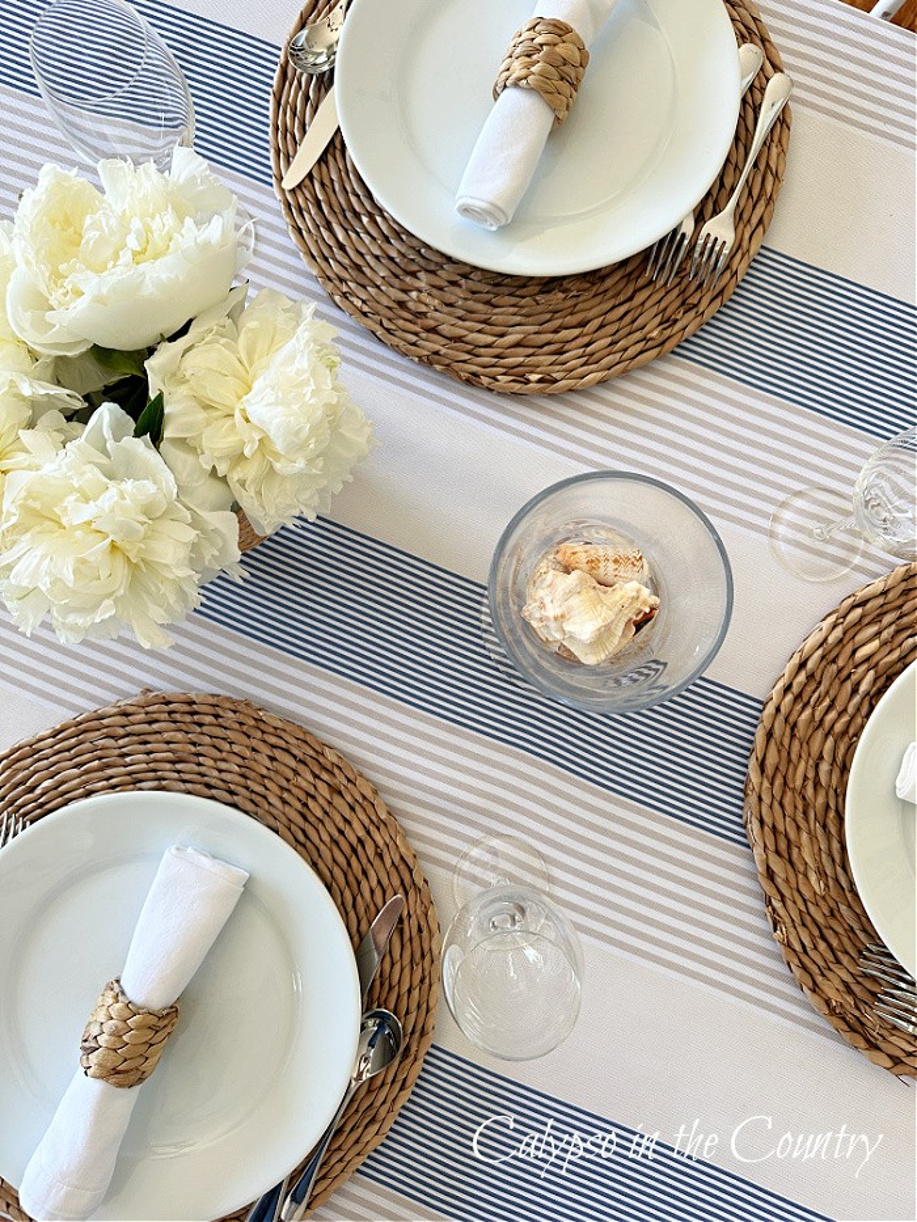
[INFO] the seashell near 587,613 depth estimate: 0.95 m.
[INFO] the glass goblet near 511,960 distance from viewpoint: 1.05 m.
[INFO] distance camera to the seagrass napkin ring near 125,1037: 0.96 m.
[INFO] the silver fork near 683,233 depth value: 1.03 m.
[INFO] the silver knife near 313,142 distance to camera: 1.03 m.
